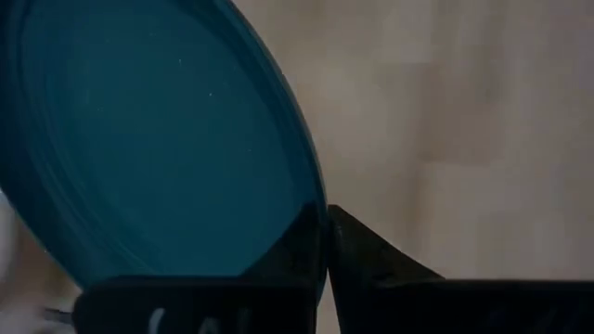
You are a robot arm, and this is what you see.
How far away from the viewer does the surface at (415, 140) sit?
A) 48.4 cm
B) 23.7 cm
B)
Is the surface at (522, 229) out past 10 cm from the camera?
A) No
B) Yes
B)
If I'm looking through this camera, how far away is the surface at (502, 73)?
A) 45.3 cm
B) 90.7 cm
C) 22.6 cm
C)
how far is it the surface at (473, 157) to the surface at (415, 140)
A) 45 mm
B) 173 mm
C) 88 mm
A)
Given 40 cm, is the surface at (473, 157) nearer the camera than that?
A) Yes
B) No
A)
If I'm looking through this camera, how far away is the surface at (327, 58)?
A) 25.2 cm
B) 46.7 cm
A)
